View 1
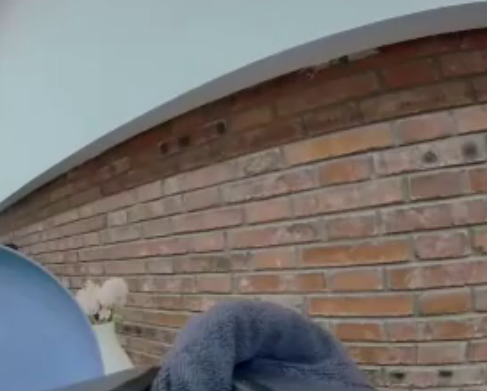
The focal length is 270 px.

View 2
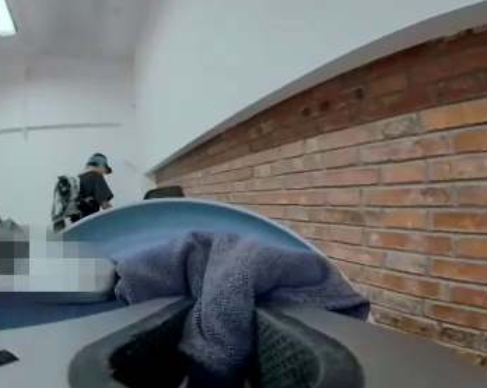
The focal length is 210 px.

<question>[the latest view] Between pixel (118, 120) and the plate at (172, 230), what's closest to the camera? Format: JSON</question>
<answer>{"result": "plate at (172, 230)"}</answer>
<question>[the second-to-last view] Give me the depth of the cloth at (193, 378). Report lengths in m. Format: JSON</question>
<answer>{"result_m": 0.079}</answer>
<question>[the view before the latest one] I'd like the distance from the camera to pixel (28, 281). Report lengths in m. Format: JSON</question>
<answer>{"result_m": 0.187}</answer>
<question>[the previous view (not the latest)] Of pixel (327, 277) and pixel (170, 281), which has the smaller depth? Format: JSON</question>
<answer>{"result": "pixel (327, 277)"}</answer>
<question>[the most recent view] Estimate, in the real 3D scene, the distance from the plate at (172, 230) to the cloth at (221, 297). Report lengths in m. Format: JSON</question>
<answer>{"result_m": 0.066}</answer>
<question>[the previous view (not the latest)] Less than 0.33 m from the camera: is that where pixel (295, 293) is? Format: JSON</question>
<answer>{"result": false}</answer>
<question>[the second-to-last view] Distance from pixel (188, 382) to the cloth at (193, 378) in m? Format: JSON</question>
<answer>{"result_m": 0.002}</answer>
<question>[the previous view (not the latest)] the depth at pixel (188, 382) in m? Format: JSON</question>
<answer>{"result_m": 0.078}</answer>
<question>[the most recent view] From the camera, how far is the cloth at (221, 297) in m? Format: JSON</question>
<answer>{"result_m": 0.089}</answer>
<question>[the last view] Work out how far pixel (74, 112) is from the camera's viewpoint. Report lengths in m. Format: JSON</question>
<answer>{"result_m": 2.238}</answer>
